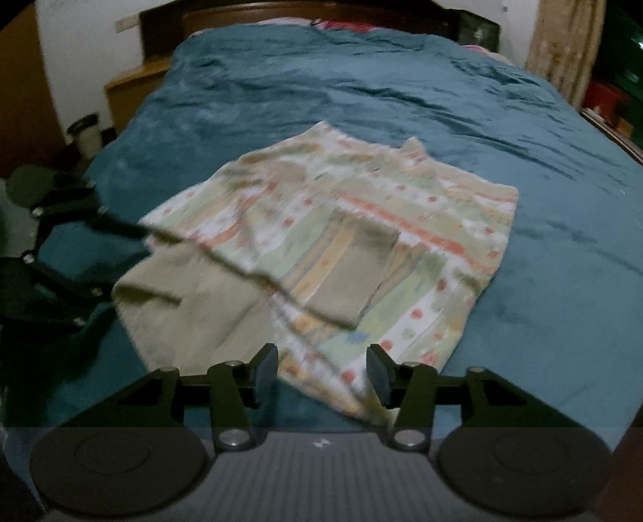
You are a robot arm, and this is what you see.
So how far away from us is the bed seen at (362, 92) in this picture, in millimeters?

About 599 millimeters

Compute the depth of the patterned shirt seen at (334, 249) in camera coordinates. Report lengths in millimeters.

About 231 millimeters

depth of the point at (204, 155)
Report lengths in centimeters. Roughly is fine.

About 38 centimeters

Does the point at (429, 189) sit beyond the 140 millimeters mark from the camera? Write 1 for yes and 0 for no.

1

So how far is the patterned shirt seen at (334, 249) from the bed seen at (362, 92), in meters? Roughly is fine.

About 0.56 meters

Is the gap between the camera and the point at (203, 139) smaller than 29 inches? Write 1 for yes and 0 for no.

1

